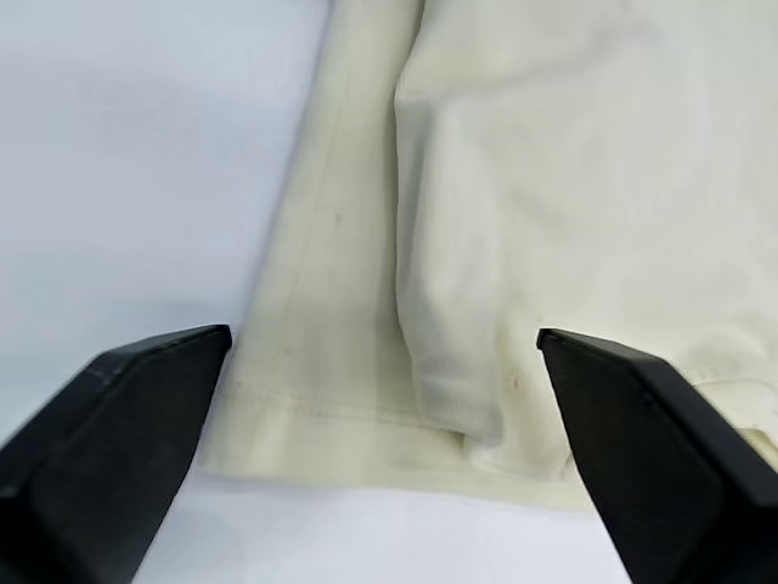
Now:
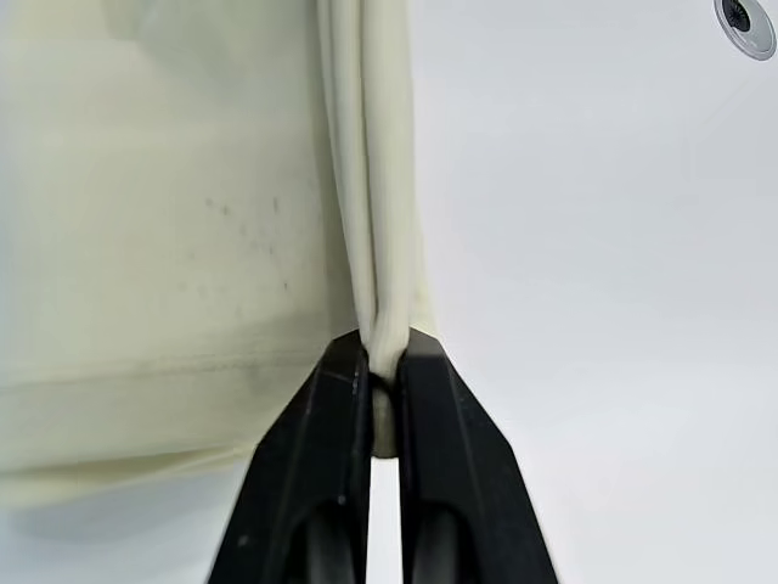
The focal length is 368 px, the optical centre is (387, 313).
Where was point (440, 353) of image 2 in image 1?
on the gripper
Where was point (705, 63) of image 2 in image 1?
out of view
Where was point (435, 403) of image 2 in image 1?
on the gripper
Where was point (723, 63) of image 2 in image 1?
out of view
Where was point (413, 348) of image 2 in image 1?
on the gripper
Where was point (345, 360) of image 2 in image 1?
on the gripper
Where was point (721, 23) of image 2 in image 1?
out of view
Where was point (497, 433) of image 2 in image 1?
on the gripper
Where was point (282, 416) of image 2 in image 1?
on the gripper
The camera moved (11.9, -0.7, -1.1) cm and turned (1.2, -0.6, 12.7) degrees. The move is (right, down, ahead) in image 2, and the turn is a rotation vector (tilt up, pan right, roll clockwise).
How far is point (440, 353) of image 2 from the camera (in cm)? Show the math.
Same point in image 1: it moves with the camera, so can't triangulate
Depth ~ 7.4 cm
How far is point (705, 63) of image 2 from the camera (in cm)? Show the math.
Same point in image 1: out of view, so can't triangulate
Depth ~ 24.7 cm
